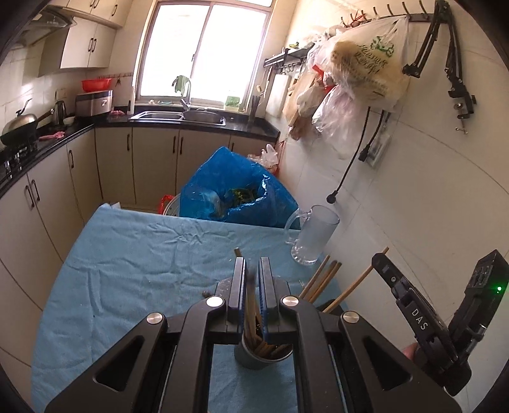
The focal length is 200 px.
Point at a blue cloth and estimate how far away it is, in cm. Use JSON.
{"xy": [131, 264], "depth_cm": 36.8}
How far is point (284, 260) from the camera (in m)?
0.509
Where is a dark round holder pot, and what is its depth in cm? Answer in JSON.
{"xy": [242, 353], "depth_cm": 23.8}
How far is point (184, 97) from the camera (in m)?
1.411
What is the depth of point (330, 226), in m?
0.435
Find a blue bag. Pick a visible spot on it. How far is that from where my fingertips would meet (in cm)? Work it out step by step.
Where the fingertips would meet: at (252, 263), depth ~ 13.1 cm
Blue bag: at (205, 198), depth ~ 73.9 cm
Forward = object depth - fingertip depth = 73.9 - 13.1 = 60.8 cm
Right of the fingertips ~ -18.0 cm
Down from the fingertips ~ -8.8 cm
Straight-line distance = sqrt(forward**2 + right**2 + down**2) = sqrt(60.8**2 + (-18.0)**2 + (-8.8)**2) = 64.0 cm
